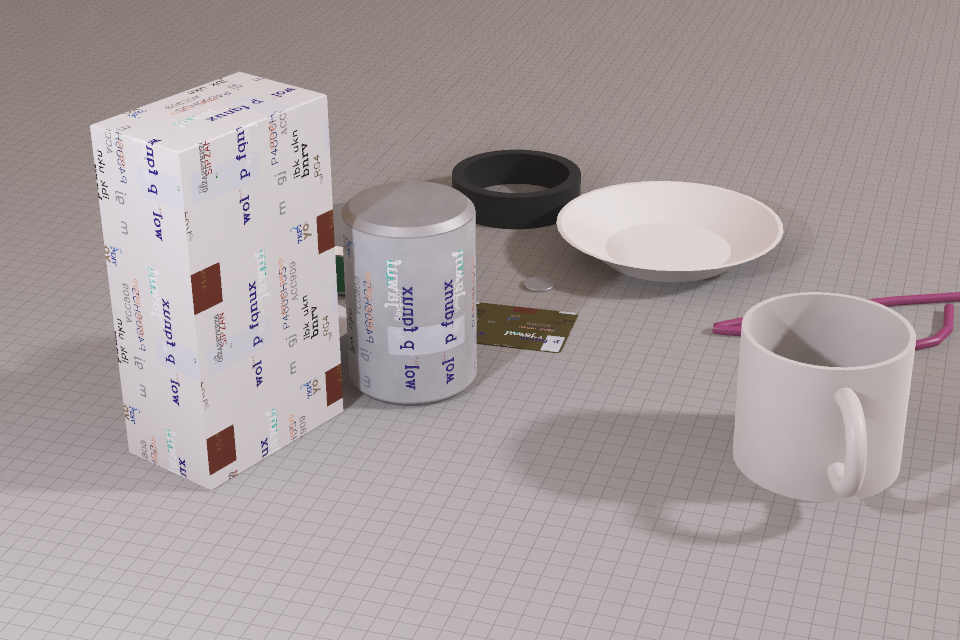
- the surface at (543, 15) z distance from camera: 63.8 in
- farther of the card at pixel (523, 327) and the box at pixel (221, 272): the card
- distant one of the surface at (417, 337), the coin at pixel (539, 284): the coin at pixel (539, 284)
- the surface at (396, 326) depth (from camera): 35.9 in
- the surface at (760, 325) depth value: 34.7 in
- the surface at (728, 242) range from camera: 44.3 in
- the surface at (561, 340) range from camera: 39.6 in
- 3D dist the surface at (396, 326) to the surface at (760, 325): 7.8 in
